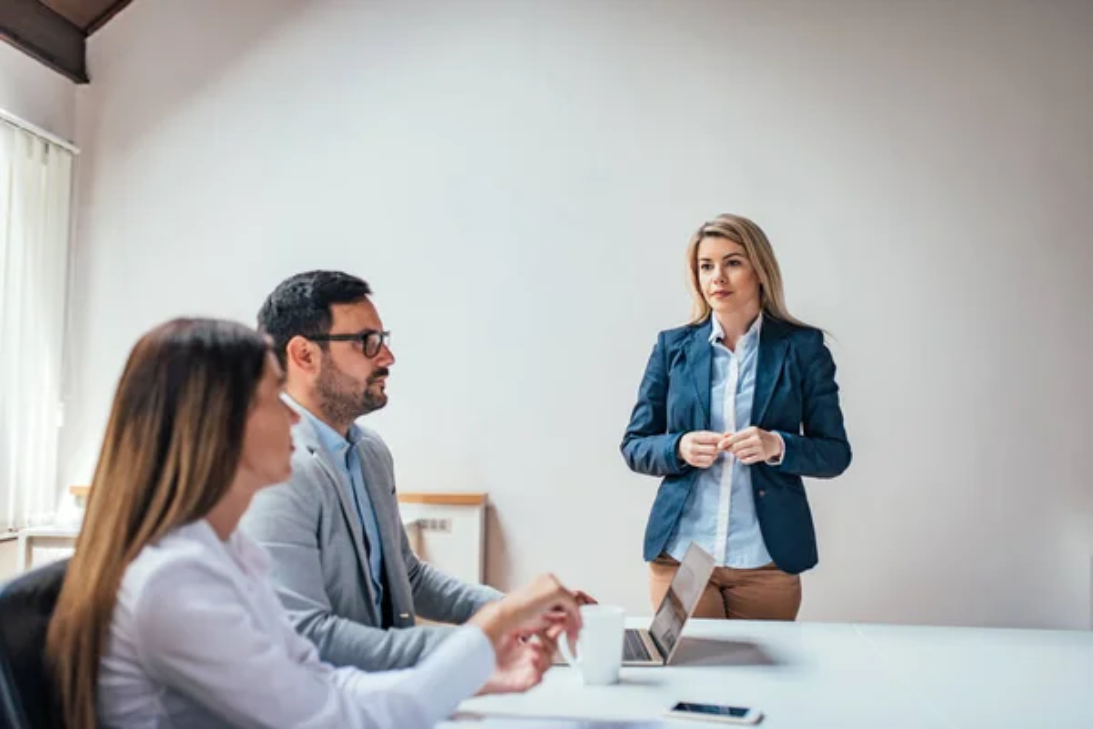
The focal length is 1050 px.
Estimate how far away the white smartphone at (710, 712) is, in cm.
133.0
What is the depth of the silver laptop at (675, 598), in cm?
167.0
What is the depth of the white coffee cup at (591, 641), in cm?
148.5
